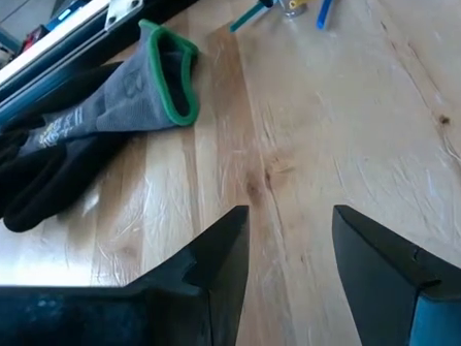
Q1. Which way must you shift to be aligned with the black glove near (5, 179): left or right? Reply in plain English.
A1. Left, that's it.

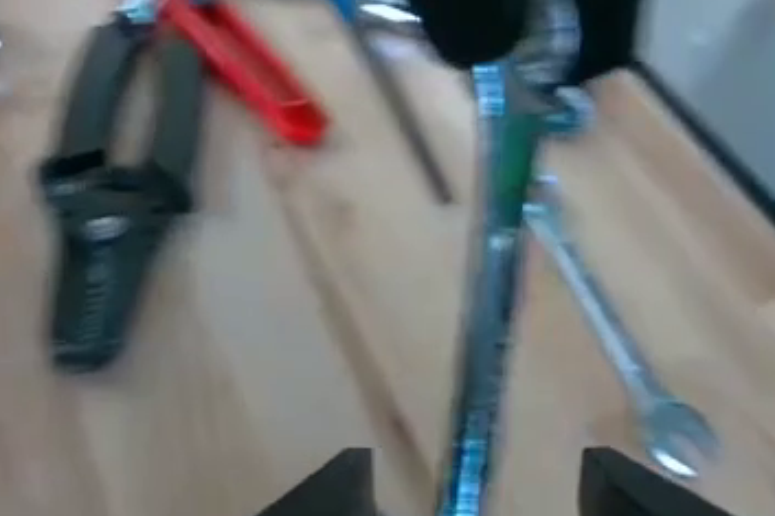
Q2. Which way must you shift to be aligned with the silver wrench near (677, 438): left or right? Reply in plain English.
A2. Right, that's it.

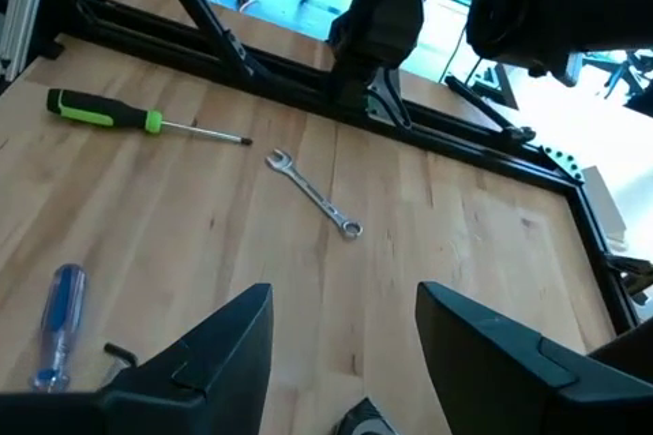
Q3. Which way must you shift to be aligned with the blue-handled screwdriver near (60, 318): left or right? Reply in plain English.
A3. Left, that's it.

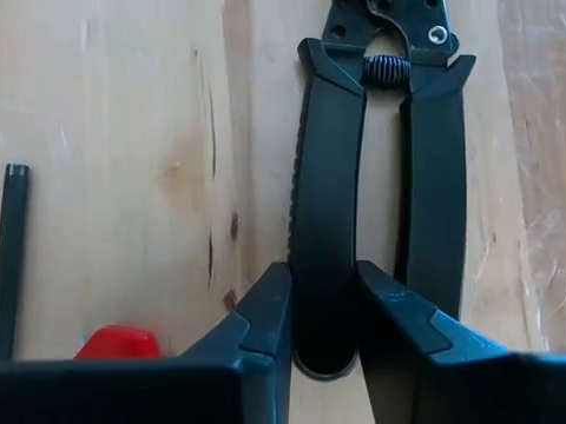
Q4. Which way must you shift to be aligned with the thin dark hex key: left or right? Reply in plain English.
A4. Left, that's it.

